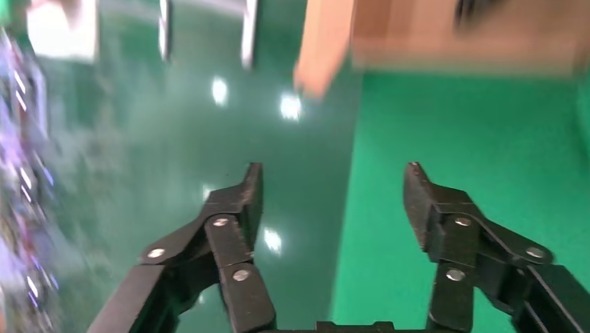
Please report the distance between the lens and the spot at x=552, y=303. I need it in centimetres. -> approx. 8.5 cm
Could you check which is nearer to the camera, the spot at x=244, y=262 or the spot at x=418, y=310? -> the spot at x=244, y=262
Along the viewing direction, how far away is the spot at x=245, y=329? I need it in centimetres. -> approx. 7.8 cm
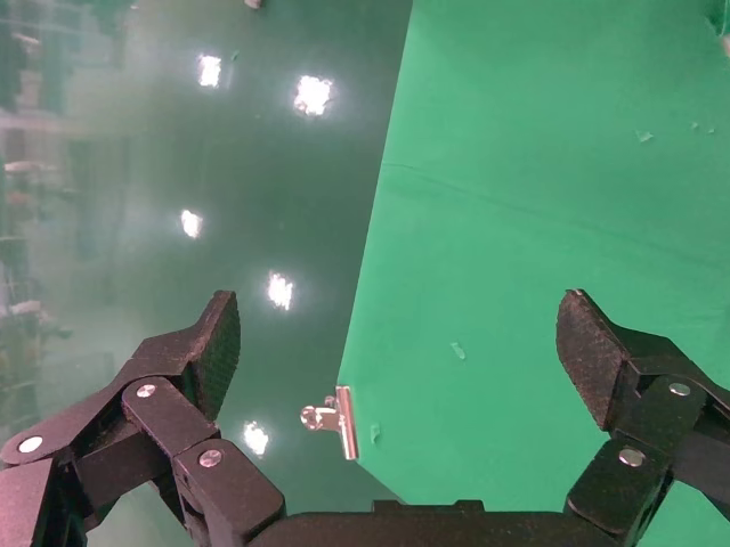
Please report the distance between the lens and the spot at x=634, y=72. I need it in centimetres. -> approx. 30.5 cm
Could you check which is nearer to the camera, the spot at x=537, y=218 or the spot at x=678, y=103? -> the spot at x=678, y=103
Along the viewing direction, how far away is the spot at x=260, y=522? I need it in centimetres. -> approx. 7.4 cm
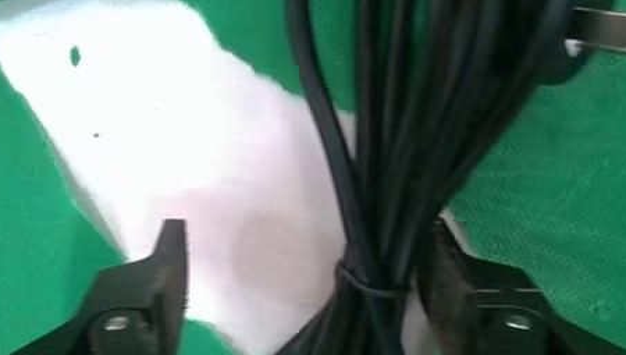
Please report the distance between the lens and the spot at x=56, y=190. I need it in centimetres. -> approx. 23.4 cm
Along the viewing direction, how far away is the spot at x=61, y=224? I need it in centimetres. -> approx. 23.5 cm
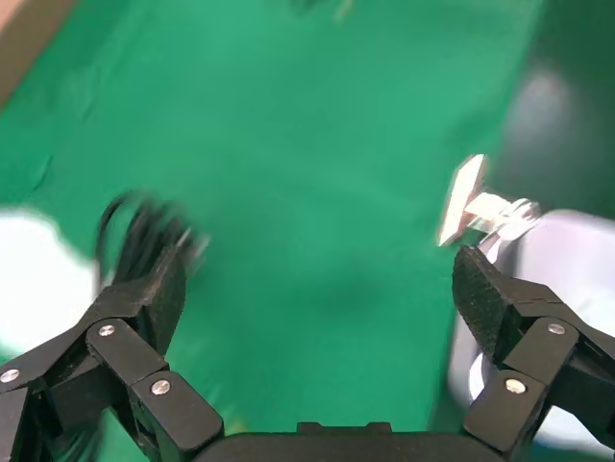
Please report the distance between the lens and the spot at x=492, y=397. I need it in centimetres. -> approx. 8.4 cm
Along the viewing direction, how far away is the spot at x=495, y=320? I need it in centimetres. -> approx. 12.7 cm
